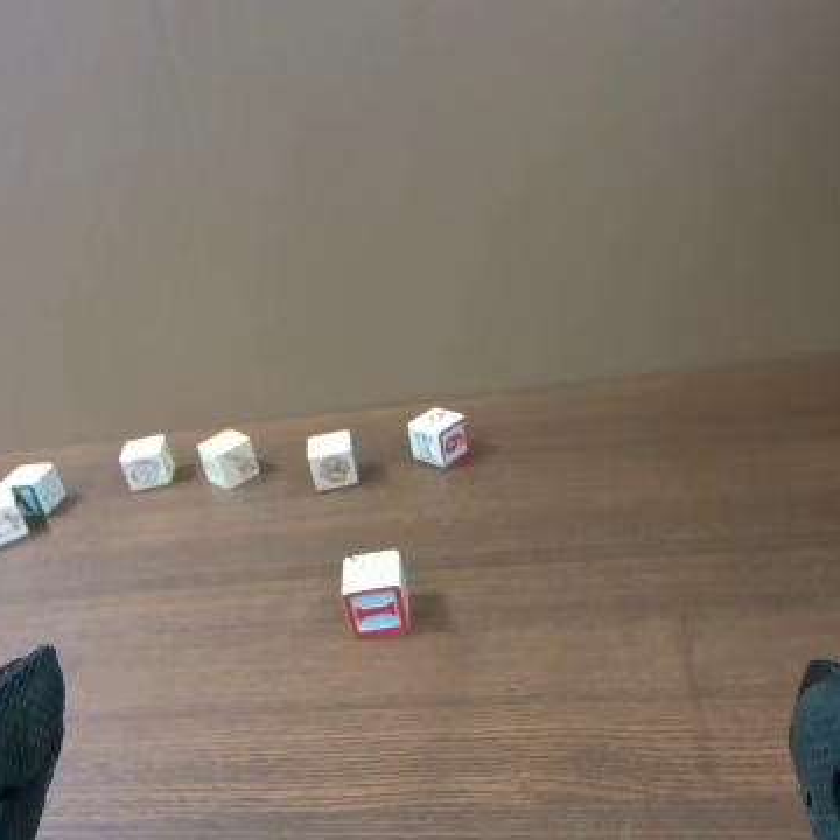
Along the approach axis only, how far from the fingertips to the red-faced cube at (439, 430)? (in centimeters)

39.6

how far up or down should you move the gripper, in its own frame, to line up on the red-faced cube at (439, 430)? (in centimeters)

down 15.1

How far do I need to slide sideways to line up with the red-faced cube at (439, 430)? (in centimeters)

right 0.5

